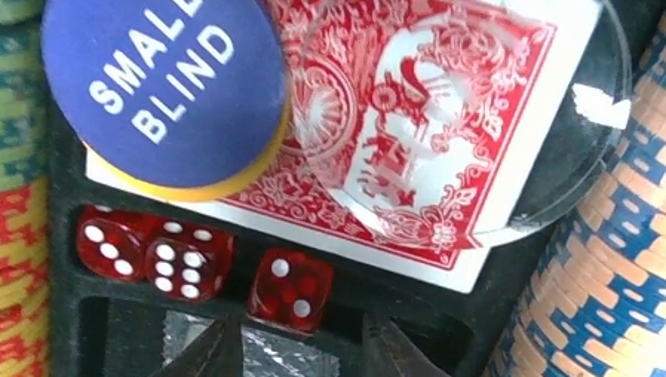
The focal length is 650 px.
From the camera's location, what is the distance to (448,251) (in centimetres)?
13.6

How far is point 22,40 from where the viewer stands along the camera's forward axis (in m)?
0.12

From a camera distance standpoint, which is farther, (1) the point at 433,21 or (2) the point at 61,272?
(2) the point at 61,272

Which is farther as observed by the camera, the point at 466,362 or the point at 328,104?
the point at 466,362

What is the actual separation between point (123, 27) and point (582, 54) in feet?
0.26

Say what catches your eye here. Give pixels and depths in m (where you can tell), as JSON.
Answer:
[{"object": "crinkled clear wrapper", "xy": [272, 365]}, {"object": "red card deck", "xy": [390, 106], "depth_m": 0.121}]

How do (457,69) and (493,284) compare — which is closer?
(457,69)

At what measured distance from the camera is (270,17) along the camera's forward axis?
0.12m

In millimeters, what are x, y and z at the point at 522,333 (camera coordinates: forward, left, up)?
(133, -39, -30)

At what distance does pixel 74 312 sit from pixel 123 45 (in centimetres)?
8.0

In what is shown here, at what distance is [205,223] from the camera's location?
0.15 meters

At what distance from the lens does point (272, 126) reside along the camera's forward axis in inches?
4.81

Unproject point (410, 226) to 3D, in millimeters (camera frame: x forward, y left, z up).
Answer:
(130, -15, -8)

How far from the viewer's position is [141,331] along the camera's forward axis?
18.6cm

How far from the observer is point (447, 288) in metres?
0.14

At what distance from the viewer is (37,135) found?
0.454 feet

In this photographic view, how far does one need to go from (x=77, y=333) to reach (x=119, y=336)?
20 millimetres
